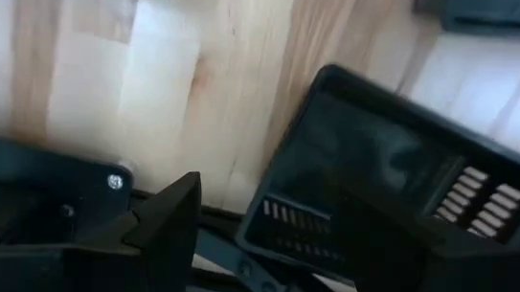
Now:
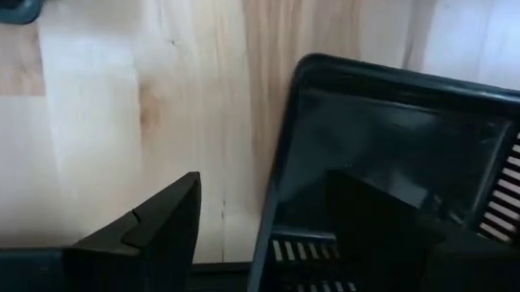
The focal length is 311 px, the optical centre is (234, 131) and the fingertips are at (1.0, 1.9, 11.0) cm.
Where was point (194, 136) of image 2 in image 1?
[228, 107]
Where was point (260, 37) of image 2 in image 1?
[295, 48]
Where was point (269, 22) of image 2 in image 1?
[306, 37]
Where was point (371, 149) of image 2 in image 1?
[355, 152]
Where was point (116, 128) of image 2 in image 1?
[172, 84]
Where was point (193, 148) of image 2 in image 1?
[224, 116]
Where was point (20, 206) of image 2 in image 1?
[83, 123]
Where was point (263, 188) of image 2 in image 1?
[267, 160]
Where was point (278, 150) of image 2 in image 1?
[286, 134]
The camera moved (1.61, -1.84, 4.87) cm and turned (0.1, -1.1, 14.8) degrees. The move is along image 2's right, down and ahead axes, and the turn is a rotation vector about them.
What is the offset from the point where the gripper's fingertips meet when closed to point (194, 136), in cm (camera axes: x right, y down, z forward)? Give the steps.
Match in image 1: (228, 107)
Lens distortion: small
Without the rotation = (228, 107) rotated by (-0.1, 1.1, -14.8) degrees = (228, 109)
Shift in x = 228 − 194 = 34 px
Pixels from centre = 228 − 234 = -6 px
Depth = (focal length × move right − pixels from centre × move ahead) ÷ shift = (311 × 1.61 − (-6) × 4.87) ÷ 34 = (500.71 − (-29.22)) ÷ 34 = 529.93 ÷ 34 = 15.6 cm
Right of the camera = (x − centre x) × depth ÷ focal length = (194 − 234) × 15.6 ÷ 311 = -2.0 cm
Down from the camera = (y − centre y) × depth ÷ focal length = (136 − 131) × 15.6 ÷ 311 = 0.3 cm
Offset = (right, down, depth) − fingertips = (-2.0, 0.3, 15.6) − (1.0, 1.9, 11.0) = (-3.0, -1.6, 4.6) cm
Between the fingers? no
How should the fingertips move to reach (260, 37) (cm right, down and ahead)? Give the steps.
Match in image 1: (295, 48)
Lens distortion: small
Without the rotation = (295, 48) rotated by (-0.1, 1.1, -14.8) degrees = (278, 35)
Shift in x = 278 − 260 = 18 px
Pixels from centre = 278 − 234 = 44 px
Depth = (focal length × move right − pixels from centre × move ahead) ÷ shift = (311 × 1.61 − 44 × 4.87) ÷ 18 = (500.71 − 214.28) ÷ 18 = 286.43 ÷ 18 = 15.9 cm
Right of the camera = (x − centre x) × depth ÷ focal length = (260 − 234) × 15.9 ÷ 311 = 1.3 cm
Down from the camera = (y − centre y) × depth ÷ focal length = (37 − 131) × 15.9 ÷ 311 = -4.8 cm
Offset = (right, down, depth) − fingertips = (1.3, -4.8, 15.9) − (1.0, 1.9, 11.0) = (0.3, -6.7, 4.9) cm
Between the fingers? no
